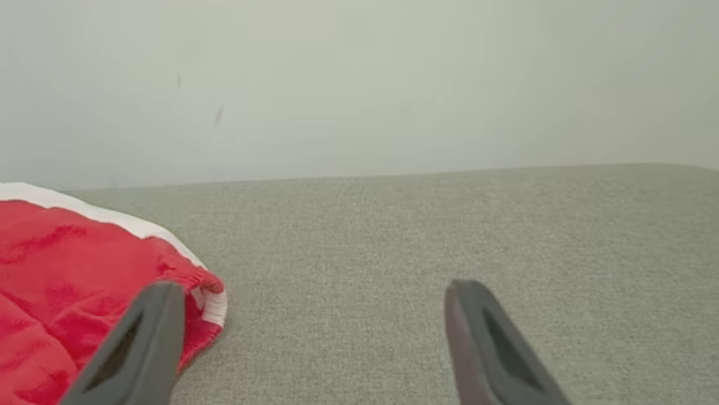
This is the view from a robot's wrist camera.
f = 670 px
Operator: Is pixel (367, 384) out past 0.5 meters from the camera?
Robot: no
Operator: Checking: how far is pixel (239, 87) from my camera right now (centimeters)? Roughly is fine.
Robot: about 61 centimeters
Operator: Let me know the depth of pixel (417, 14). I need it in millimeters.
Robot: about 580 millimeters
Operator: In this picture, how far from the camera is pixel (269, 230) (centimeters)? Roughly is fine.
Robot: about 40 centimeters
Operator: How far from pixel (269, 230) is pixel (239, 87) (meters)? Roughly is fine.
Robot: about 0.24 meters
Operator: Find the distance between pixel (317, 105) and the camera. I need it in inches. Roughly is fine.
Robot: about 24 inches
